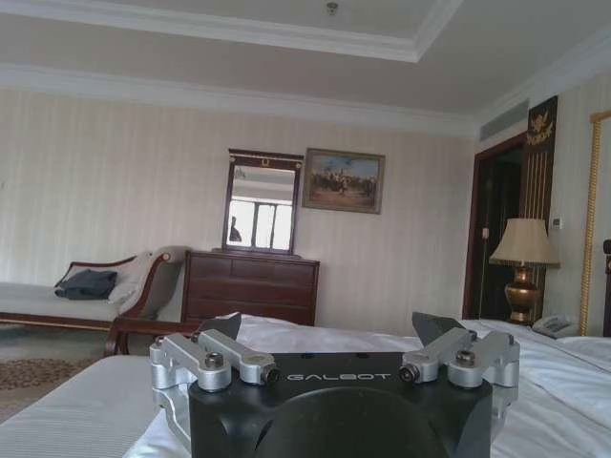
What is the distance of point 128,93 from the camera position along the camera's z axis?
3.700 metres

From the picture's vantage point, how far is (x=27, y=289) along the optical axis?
329.3cm

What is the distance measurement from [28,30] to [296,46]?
2.095 meters

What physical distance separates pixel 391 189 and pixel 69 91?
11.001 feet

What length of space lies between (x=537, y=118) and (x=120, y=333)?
3196 mm

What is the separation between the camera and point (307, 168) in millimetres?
3797

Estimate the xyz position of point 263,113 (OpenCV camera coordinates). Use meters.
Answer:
(-0.447, -1.222, 3.795)

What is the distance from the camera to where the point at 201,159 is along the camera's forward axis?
374.3 centimetres

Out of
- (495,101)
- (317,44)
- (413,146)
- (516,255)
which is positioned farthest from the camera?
(413,146)

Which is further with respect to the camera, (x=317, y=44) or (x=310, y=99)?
(x=310, y=99)

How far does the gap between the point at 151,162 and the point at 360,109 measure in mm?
2173

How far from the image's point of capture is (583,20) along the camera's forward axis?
2.265 meters

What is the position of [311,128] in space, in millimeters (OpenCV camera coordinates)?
(45, -1075, 3825)

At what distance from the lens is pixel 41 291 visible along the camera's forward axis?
3.248m

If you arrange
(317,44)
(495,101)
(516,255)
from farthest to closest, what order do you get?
(495,101)
(317,44)
(516,255)

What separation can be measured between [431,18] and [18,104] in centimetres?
382.8

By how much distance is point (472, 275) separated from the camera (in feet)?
12.298

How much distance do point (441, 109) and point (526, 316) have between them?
7.252 ft

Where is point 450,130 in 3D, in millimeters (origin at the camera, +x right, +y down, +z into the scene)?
(1493, -1084, 3915)

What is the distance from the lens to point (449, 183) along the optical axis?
12.798 ft

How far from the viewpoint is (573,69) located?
8.524 ft

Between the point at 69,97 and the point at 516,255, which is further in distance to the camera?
the point at 69,97
